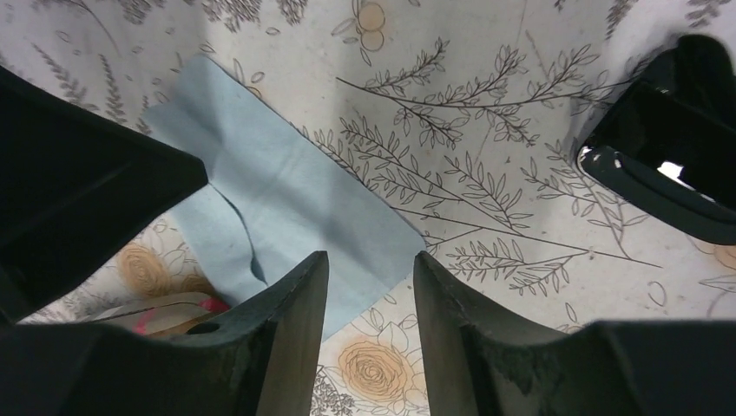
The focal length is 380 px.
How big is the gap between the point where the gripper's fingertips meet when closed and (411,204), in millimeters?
28

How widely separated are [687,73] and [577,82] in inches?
1.12

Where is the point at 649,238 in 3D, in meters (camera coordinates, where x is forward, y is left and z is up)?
(0.133, -0.100, -0.009)

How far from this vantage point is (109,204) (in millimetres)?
124

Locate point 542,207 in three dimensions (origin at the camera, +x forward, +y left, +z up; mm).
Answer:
(141, -64, 2)

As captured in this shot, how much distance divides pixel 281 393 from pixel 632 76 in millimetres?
136

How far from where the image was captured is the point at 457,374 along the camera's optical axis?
7.2cm

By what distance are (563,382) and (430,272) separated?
0.076m

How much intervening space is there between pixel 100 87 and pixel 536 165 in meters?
0.204

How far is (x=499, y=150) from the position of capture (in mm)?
138

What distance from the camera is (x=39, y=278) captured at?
0.109m

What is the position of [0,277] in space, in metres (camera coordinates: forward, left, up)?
(0.099, 0.099, -0.017)

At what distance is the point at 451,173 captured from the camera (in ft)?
0.481

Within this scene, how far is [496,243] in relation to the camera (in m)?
0.151

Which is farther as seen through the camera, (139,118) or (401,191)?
(139,118)

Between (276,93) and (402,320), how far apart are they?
11.6cm

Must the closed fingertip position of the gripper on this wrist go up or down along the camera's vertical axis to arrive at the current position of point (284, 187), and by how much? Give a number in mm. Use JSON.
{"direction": "up", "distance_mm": 30}

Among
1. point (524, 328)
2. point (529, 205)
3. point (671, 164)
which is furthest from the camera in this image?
point (529, 205)

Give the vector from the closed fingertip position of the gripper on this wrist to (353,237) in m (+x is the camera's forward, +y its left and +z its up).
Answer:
(0.020, 0.007, 0.007)

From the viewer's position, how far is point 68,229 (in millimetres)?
115

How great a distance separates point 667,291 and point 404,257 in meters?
0.099

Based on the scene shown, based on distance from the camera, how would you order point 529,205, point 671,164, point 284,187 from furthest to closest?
point 284,187, point 529,205, point 671,164

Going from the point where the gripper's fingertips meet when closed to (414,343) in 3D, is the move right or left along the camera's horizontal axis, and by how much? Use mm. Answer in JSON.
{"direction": "right", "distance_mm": 21}

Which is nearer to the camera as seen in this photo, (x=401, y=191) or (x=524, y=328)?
(x=524, y=328)

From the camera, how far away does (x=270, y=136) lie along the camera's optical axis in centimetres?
16.4

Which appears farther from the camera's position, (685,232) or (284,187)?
(284,187)

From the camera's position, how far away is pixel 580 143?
130 mm
